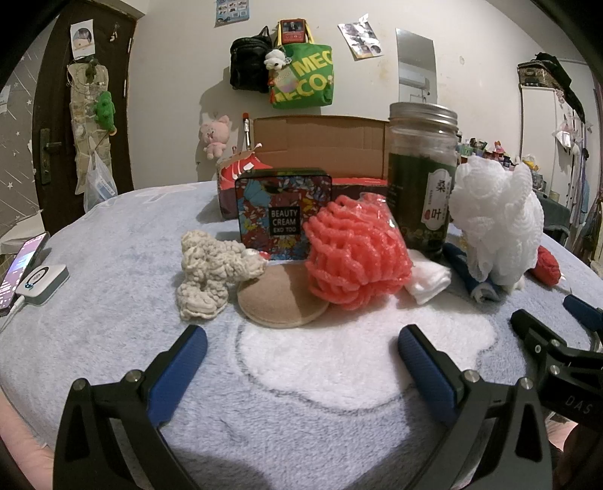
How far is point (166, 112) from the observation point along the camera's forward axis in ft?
3.350

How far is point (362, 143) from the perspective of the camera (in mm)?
441

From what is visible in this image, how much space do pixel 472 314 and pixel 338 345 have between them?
0.093 m

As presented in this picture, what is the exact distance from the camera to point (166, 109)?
101.3 centimetres

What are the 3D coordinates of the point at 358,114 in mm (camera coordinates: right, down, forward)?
(330, -867, 1133)

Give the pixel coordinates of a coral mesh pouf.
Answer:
[356,253]

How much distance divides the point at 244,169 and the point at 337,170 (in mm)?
213

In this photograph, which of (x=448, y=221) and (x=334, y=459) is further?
(x=448, y=221)

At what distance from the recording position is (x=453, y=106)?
106.0cm

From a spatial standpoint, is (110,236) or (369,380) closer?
(369,380)

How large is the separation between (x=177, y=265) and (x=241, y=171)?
21.9 cm

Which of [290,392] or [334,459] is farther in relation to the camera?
[290,392]

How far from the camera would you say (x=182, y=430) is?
64 mm

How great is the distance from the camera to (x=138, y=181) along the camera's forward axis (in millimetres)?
1221

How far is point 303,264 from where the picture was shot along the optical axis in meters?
0.153

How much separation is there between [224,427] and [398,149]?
196 millimetres

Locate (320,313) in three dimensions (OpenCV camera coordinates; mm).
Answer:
(10, 28, 122)

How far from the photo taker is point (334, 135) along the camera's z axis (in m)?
0.433
